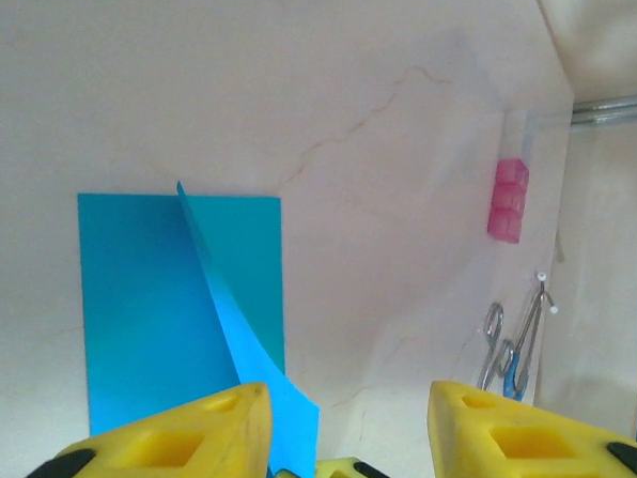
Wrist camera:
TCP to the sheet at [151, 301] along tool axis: 8 cm
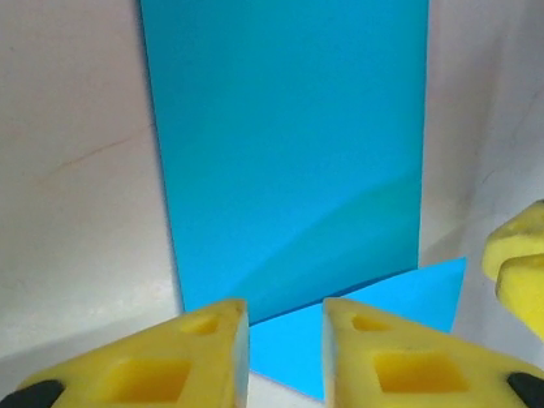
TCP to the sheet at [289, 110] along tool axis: 6 cm
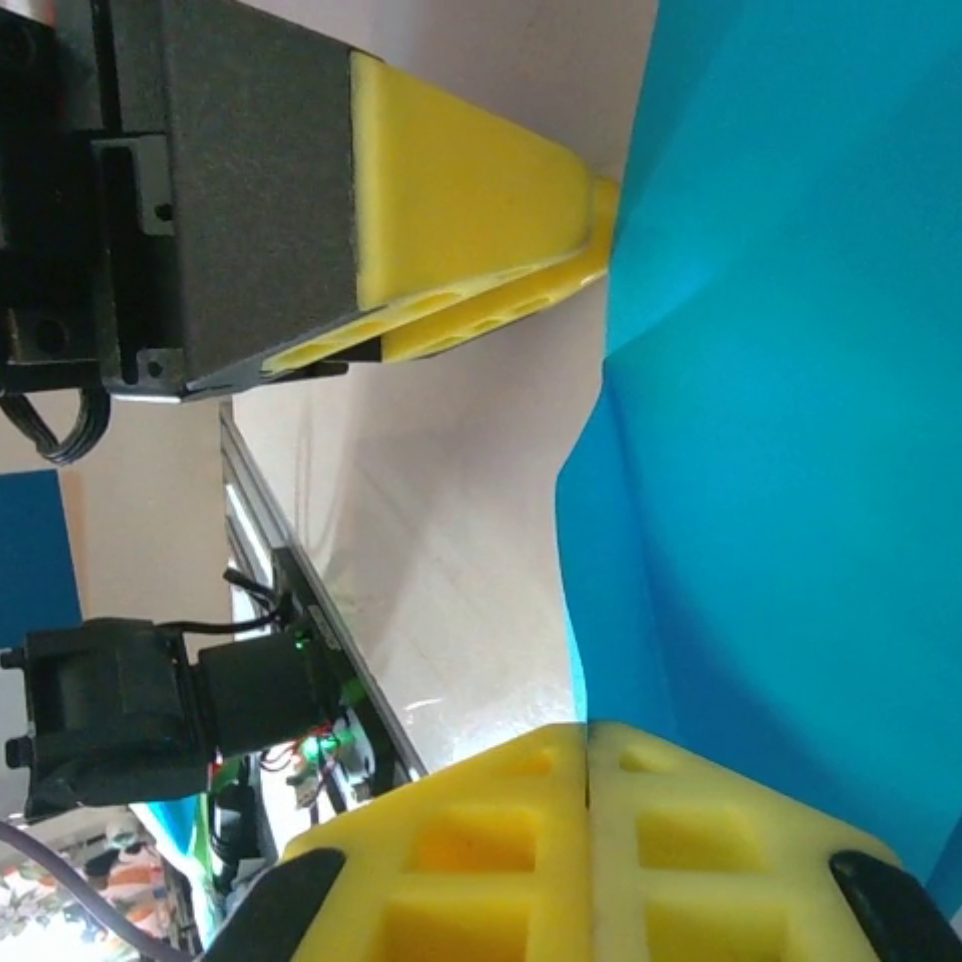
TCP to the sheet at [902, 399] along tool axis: 4 cm
